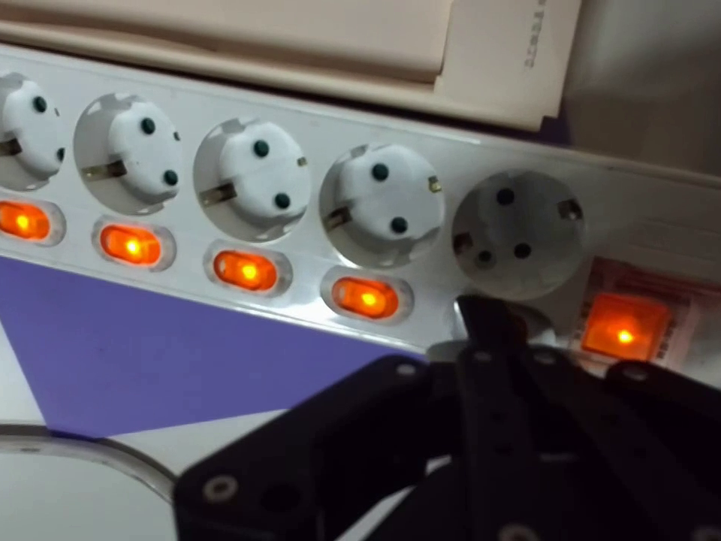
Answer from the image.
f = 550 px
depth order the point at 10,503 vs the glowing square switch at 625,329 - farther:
The point at 10,503
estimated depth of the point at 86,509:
11 inches
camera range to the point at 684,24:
7 inches
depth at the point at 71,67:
7 inches
